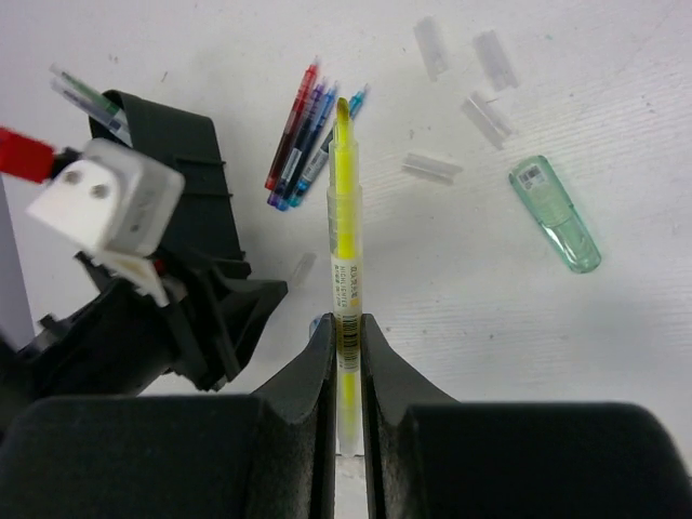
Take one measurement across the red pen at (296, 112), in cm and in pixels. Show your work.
Actual size: about 12.0 cm
Opposite edges: (269, 189), (316, 60)
Size in pixels = sqrt((316 - 269)^2 + (189 - 60)^2) = 137 px
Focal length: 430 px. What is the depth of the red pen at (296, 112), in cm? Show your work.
Distance from the camera = focal length * actual size / size in pixels = 430 * 12.0 / 137 = 37.7 cm
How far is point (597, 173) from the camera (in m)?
0.28
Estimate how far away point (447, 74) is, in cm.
31.7
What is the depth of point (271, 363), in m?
0.43
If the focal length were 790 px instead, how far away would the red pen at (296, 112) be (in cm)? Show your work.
Distance from the camera = focal length * actual size / size in pixels = 790 * 12.0 / 137 = 69.2 cm
